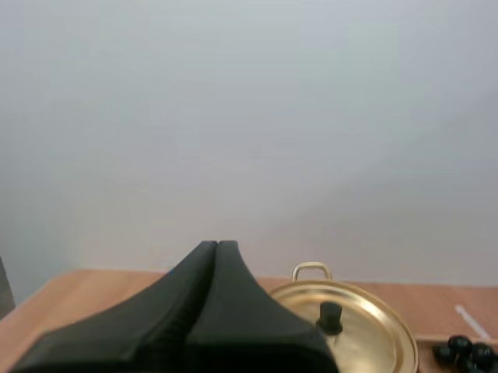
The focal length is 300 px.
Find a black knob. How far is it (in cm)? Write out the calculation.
Location: (331, 311)
Opposite edges: (329, 302), (329, 335)
Size in the image = 335 - 302 = 33 px
Real size: about 3.2 cm
Distance from the camera = focal length * real size / size in the image = 300 * 3.2 / 33 = 29.1 cm
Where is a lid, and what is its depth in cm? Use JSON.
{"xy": [369, 339], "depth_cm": 30.7}
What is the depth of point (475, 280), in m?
0.519
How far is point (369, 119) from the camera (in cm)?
44.6
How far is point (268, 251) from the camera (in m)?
0.523
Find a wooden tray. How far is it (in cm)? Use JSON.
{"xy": [426, 343], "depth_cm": 37.2}
